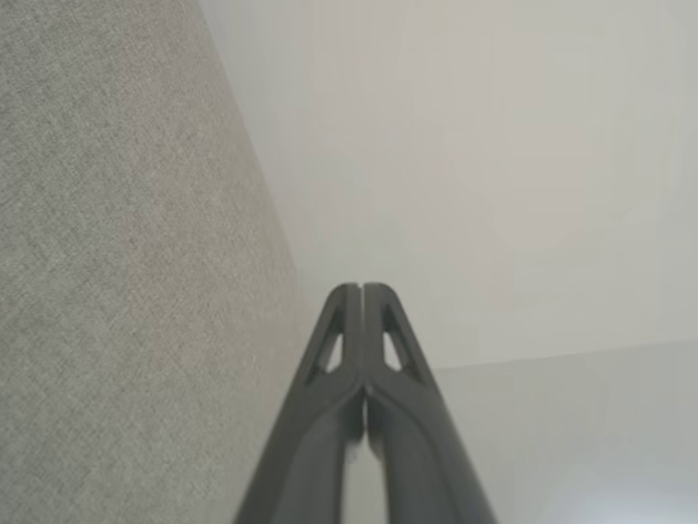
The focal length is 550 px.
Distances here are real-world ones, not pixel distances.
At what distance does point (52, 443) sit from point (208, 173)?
171 millimetres

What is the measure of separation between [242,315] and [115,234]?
12.1 cm

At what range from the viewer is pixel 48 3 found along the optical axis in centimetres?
20.2

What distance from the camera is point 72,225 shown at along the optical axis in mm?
202

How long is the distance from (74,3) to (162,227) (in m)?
0.103

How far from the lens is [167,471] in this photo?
243 mm

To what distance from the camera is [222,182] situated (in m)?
0.335

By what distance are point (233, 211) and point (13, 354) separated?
18.2 cm

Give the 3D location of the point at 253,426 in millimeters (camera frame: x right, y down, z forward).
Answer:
(-56, 95, 329)

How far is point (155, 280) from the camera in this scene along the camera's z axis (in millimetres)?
248

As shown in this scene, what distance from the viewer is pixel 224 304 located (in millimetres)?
310

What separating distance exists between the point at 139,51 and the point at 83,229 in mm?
107

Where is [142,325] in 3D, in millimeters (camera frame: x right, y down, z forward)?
(-87, 26, 235)

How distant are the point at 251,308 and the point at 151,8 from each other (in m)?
0.184

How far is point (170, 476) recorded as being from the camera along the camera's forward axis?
244mm

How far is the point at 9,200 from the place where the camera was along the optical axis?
17.6cm

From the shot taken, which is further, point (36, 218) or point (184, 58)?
point (184, 58)

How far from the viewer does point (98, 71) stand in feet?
0.744

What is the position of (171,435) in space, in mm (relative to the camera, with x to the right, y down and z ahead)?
(-78, 75, 248)
